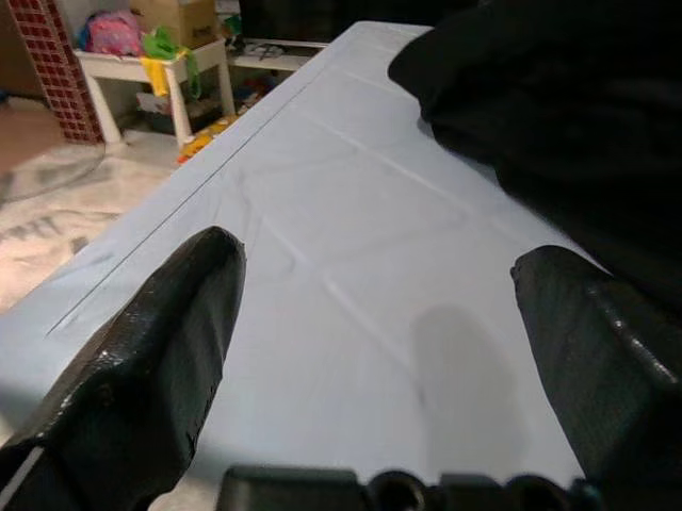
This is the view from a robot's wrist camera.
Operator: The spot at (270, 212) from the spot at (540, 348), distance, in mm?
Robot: 202mm
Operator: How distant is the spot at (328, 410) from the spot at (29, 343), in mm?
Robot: 129mm
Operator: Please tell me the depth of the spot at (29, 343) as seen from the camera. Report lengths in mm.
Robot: 183mm
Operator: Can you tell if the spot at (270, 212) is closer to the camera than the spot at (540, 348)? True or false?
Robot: False
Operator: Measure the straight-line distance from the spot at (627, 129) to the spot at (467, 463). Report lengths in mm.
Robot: 209mm
